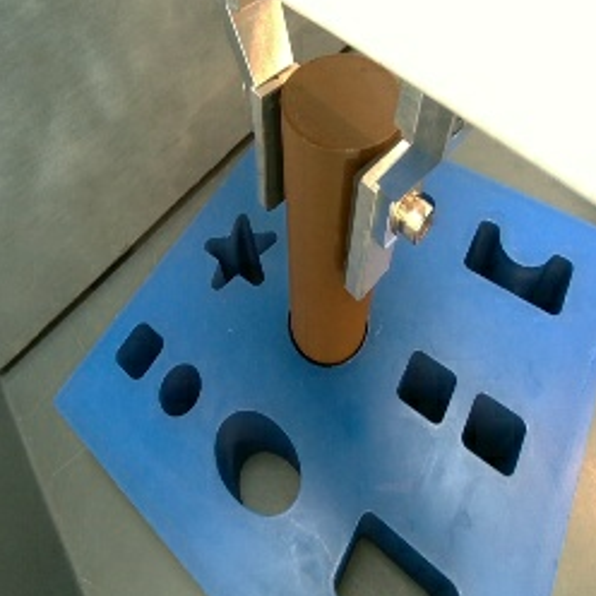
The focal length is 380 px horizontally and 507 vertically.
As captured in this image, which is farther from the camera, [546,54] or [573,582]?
[573,582]

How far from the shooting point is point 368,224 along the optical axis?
0.123 meters

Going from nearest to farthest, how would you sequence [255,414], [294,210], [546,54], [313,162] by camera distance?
[546,54] < [313,162] < [294,210] < [255,414]

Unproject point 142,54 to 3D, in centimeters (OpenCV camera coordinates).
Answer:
(-12.7, -15.0, 30.6)

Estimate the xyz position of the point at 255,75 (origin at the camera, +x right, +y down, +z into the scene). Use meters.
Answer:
(-0.015, -0.061, 0.137)

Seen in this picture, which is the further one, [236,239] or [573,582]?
[236,239]

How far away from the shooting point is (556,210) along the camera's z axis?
0.221 meters

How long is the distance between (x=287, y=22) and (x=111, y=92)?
17.2 cm

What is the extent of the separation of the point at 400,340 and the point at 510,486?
0.069 m

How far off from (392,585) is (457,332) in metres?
0.102

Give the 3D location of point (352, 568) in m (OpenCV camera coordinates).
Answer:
(0.028, 0.106, 0.194)

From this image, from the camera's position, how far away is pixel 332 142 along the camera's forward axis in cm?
12.3

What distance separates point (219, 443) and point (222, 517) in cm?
2.9

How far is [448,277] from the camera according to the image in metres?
0.208

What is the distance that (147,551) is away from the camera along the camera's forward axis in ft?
0.689

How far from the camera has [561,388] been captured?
0.576 feet

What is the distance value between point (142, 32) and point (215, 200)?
0.468ft

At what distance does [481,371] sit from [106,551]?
0.715 feet

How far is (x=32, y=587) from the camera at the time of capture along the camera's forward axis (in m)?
0.183

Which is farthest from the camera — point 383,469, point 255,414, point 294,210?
point 255,414

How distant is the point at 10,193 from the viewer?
27.0 cm

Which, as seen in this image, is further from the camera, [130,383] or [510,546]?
[130,383]

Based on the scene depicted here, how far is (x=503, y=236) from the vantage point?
0.710 ft
